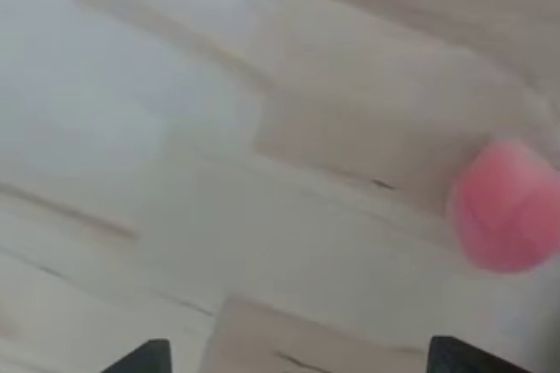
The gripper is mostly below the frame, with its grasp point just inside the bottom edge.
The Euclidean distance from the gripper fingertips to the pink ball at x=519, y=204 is 0.079 m.
